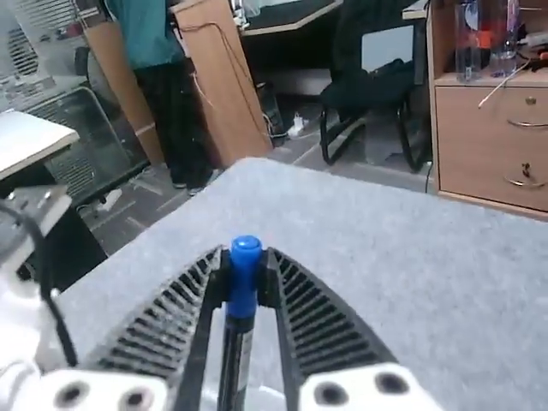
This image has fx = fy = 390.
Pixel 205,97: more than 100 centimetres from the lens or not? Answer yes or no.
yes
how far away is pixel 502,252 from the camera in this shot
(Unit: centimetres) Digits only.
43.0
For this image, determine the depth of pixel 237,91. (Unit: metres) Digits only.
1.759
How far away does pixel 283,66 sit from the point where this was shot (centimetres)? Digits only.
217.6
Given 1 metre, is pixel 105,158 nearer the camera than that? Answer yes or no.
no
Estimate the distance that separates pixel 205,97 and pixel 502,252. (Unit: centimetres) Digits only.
148.7
